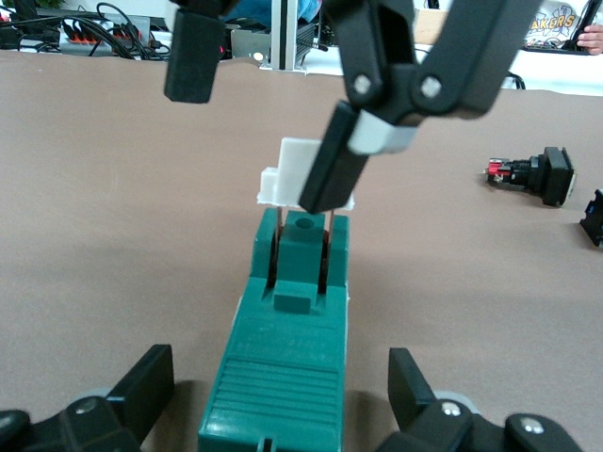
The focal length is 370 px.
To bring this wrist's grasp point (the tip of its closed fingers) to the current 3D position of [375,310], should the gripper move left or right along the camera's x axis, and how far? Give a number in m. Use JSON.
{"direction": "right", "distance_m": 0.047}

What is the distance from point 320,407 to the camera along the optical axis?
4.48 inches

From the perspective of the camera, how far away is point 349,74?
11.7 centimetres

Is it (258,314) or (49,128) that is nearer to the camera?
(258,314)

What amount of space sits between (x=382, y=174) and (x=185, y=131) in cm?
20.7

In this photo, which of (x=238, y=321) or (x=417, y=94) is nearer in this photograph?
(x=417, y=94)

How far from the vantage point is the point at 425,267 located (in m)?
0.222

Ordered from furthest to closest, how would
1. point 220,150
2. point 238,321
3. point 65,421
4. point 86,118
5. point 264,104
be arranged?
point 264,104 → point 86,118 → point 220,150 → point 238,321 → point 65,421

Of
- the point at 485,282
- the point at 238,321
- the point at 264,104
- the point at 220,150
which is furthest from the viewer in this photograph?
the point at 264,104

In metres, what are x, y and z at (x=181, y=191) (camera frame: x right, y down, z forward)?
(-0.094, -0.029, 0.278)

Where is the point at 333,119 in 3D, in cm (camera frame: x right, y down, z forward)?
(1.0, -3.8, 12.4)

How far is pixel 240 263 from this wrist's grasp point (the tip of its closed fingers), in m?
0.071

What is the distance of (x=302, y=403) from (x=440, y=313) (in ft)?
0.349

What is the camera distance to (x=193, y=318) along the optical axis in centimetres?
17.8

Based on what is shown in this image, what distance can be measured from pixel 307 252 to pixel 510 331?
116 millimetres

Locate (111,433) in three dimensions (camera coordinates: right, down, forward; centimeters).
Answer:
(-4.7, 5.0, 8.9)

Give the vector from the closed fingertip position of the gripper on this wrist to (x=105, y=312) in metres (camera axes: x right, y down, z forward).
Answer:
(-0.088, -0.022, 0.014)

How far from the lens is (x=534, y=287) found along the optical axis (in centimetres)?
21.3

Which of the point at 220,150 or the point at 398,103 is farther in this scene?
the point at 220,150

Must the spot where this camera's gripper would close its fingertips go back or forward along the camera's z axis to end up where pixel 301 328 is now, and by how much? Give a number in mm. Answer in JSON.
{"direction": "back", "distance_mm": 26}

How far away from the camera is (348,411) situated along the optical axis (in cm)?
14.5

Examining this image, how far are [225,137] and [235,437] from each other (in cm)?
31.5

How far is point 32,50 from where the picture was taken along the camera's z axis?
2.270ft

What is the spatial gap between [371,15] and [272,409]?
124 mm

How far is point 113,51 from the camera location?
65.4cm

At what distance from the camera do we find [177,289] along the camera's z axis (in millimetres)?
194

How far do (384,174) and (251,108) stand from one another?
0.704ft
